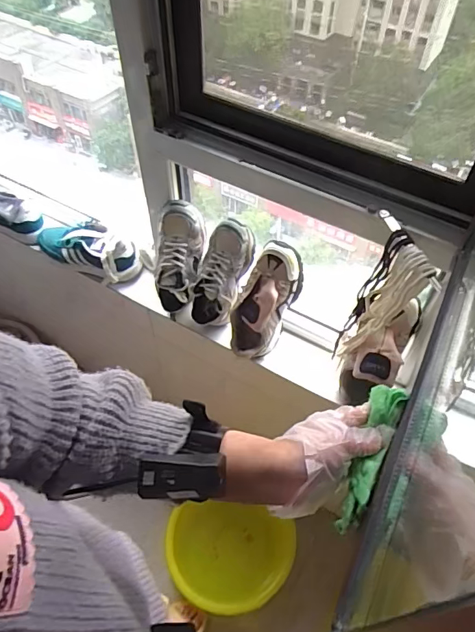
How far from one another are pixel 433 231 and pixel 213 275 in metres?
0.436

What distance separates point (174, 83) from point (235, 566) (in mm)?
1194

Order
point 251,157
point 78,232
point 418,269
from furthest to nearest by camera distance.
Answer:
point 78,232 → point 251,157 → point 418,269

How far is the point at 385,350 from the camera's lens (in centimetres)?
80.7

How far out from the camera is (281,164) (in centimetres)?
78.2

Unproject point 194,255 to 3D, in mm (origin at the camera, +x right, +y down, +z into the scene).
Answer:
(-90, -133, 996)

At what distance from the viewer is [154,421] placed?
0.423 m

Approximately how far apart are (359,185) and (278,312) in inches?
12.06

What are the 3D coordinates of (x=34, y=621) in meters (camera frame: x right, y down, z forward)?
(-0.103, 0.156, 0.246)

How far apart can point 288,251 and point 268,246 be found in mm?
40

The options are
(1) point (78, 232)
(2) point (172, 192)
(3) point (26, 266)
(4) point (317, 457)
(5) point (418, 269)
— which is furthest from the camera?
(3) point (26, 266)

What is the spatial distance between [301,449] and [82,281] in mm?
938

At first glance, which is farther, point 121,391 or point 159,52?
point 159,52

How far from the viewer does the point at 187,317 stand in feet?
3.436

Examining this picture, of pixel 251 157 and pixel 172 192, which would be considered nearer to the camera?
pixel 251 157

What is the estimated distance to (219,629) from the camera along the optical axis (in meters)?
1.303

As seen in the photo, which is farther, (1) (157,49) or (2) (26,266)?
(2) (26,266)

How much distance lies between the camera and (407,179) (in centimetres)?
71.7

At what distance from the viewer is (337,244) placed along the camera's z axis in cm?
115.7

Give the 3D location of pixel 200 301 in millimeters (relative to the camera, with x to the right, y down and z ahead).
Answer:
(-79, -32, 999)

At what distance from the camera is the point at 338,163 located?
2.477 ft

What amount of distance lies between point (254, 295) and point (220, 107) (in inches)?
13.95

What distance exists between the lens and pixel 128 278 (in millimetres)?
1143
